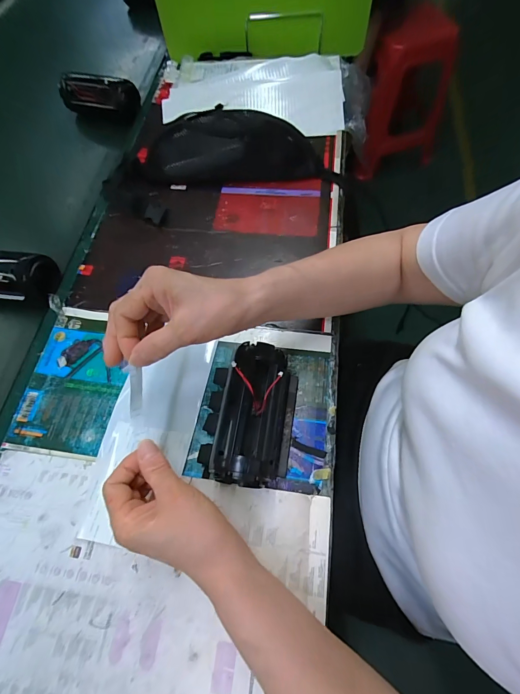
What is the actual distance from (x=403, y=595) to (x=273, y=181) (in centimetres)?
58.6

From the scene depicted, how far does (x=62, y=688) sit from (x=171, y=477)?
0.733 feet

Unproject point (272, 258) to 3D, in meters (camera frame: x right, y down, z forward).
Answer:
(0.018, -0.128, 0.476)

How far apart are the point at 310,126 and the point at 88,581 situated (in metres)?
0.722

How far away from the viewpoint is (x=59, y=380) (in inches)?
16.67

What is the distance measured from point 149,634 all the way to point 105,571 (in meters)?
0.072

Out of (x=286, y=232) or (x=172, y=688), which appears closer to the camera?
(x=172, y=688)

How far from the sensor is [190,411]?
40.0cm

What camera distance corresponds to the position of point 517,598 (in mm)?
183

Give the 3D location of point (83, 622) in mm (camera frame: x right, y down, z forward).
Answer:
(-169, 264, 318)

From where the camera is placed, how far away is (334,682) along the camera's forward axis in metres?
0.238

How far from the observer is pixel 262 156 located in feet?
1.714

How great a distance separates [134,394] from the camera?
0.302 m

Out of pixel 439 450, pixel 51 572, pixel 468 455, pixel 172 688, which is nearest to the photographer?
pixel 468 455

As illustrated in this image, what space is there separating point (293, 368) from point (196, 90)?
22.57 inches

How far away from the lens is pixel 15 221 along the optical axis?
3.952ft

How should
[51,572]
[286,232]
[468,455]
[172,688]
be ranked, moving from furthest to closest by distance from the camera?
[286,232] → [51,572] → [172,688] → [468,455]

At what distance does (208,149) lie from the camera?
0.537 meters

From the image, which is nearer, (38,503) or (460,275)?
(460,275)

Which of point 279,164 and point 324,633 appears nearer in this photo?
point 324,633

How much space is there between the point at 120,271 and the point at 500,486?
1.647 ft

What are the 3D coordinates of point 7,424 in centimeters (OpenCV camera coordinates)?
(-30.5, 9.3, 39.9)

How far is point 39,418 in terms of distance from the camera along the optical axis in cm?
40.4
